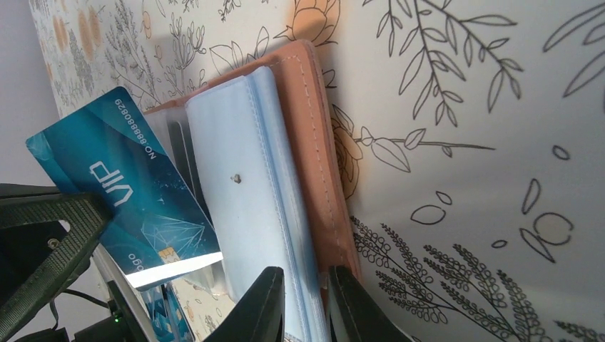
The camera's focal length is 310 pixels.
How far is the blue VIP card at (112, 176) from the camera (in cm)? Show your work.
Real span ~ 8.4 cm
Endpoints: (73, 113), (175, 275)
Apparent span = sqrt((175 - 73)**2 + (275 - 113)**2) = 191 px
Depth = focal length * real span / apparent span = 310 * 8.4 / 191 = 13.6 cm
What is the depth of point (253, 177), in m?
0.10
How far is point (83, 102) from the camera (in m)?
0.35
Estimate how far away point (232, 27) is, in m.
0.11
